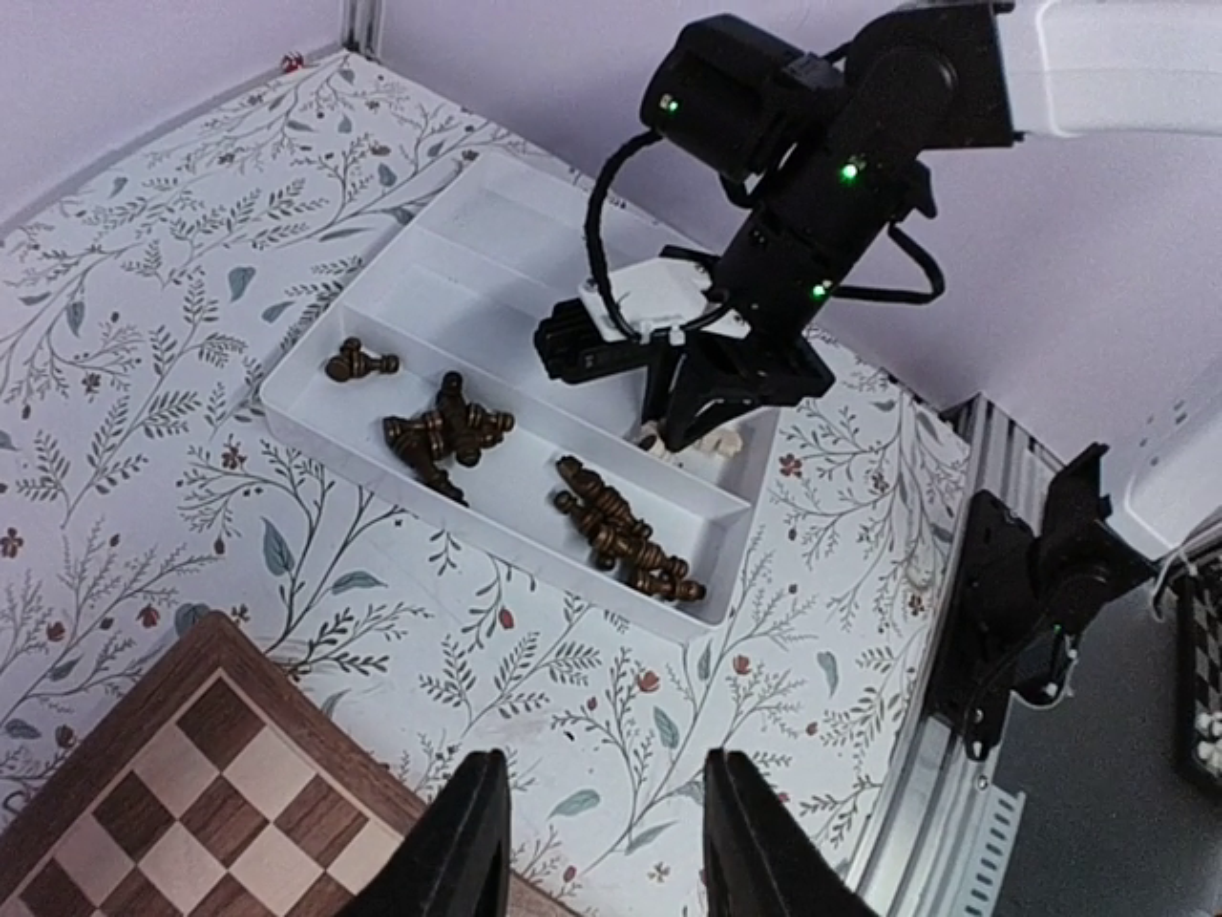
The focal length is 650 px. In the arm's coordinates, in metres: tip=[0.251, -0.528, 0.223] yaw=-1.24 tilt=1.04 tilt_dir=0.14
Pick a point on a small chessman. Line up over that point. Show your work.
Small chessman: at (600, 514)
Where the gripper would land: (464, 800)
Gap right in the image ≈ 0.059 m
Gap up in the image ≈ 0.149 m
Image right, in the arm's axes = (cos(yaw), sin(yaw)) = (cos(-1.24), sin(-1.24)) = (0.325, -0.946)
Image up, in the arm's axes = (-sin(yaw), cos(yaw)) = (0.946, 0.325)
Move = gap right · image right + gap up · image up = 0.059 · (0.325, -0.946) + 0.149 · (0.946, 0.325) = (0.160, -0.007) m
New position = tip + move = (0.251, -0.528) + (0.160, -0.007) = (0.411, -0.535) m
Distance to move = √(0.160² + (-0.007)²) = 0.160 m
Lined up to begin with (within 0.02 m)? 0.160 ≥ 0.02, so no
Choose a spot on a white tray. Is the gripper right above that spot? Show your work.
White tray: at (455, 295)
Where the gripper would land: (464, 800)
Gap right in the image ≈ -0.038 m
Gap up in the image ≈ 0.296 m
Image right, in the arm's axes = (cos(yaw), sin(yaw)) = (cos(-1.24), sin(-1.24)) = (0.325, -0.946)
Image up, in the arm's axes = (-sin(yaw), cos(yaw)) = (0.946, 0.325)
Move = gap right · image right + gap up · image up = -0.038 · (0.325, -0.946) + 0.296 · (0.946, 0.325) = (0.268, 0.132) m
New position = tip + move = (0.251, -0.528) + (0.268, 0.132) = (0.519, -0.396) m
Distance to move = √(0.268² + 0.132²) = 0.299 m
Lined up (within 0.02 m)? 0.299 ≥ 0.02, so no
